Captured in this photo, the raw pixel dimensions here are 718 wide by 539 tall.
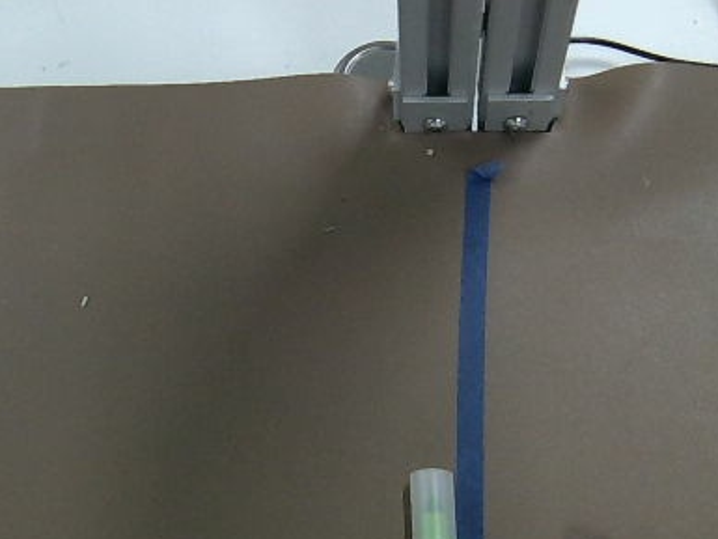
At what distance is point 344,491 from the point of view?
31.5 centimetres

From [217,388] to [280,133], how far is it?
0.119 meters

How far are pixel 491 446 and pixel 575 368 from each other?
0.044 m

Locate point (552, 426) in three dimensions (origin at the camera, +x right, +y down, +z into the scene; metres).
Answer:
(0.072, 0.058, 0.320)

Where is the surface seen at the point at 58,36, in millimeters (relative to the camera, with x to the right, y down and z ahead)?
(-197, -153, 564)

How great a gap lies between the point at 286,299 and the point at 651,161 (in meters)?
0.160

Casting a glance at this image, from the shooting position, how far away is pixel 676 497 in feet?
1.002

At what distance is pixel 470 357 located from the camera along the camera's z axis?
334 mm

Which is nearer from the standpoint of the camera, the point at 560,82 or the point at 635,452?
the point at 635,452

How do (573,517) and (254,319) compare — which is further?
(254,319)

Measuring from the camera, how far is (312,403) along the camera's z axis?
0.330 m

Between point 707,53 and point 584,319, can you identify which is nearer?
point 584,319

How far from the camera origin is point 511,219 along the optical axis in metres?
0.356

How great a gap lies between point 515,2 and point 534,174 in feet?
0.261

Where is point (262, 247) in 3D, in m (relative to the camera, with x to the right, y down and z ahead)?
(-0.041, -0.009, 0.361)

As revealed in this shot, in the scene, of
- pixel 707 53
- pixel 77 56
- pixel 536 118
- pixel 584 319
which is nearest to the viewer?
pixel 584 319

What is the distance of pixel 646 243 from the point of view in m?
0.348

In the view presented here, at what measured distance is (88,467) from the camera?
0.326 metres

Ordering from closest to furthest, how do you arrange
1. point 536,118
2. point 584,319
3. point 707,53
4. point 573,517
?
1. point 573,517
2. point 584,319
3. point 536,118
4. point 707,53

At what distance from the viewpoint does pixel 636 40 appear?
0.521 meters

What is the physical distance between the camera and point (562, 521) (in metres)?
0.305

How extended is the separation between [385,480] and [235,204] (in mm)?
135

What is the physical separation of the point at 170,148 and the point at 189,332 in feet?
0.297
